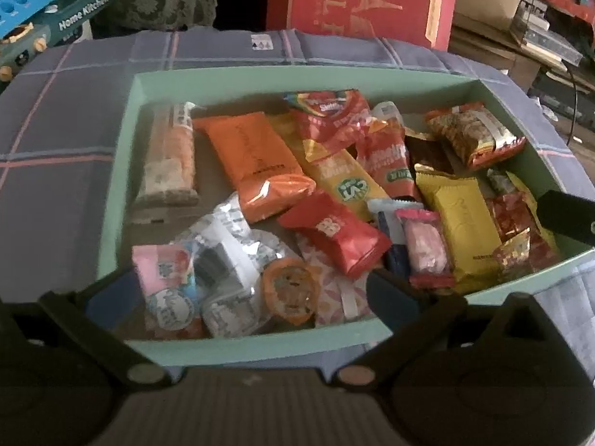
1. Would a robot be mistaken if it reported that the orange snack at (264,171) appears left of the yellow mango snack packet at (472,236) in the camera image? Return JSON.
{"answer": "no"}
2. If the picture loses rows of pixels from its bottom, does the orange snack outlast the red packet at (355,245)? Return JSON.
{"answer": "yes"}
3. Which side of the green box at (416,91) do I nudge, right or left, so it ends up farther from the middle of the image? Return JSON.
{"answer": "left"}
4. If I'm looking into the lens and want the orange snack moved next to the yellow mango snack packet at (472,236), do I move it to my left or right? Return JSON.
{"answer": "left"}
